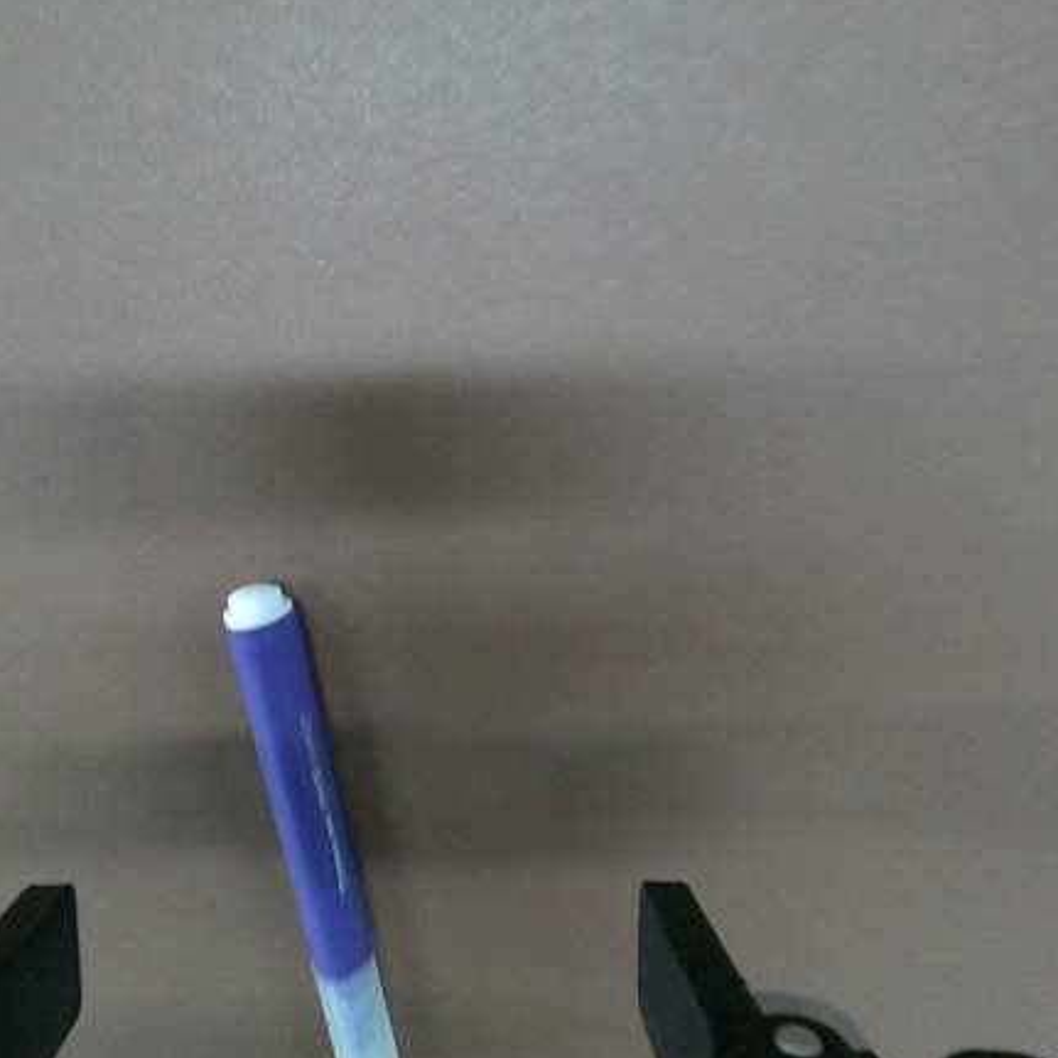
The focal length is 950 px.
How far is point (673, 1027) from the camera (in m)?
0.13
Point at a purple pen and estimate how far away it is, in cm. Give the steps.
Position in the image: (308, 830)
Edges: (282, 849), (349, 832)
Size in the image = sqrt((349 - 282)^2 + (849 - 832)^2) = 69 px
Actual size ≈ 1.6 cm
Depth = focal length * actual size / size in the image = 950 * 1.6 / 69 = 22.0 cm
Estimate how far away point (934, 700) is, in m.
0.21
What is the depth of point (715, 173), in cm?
18.1
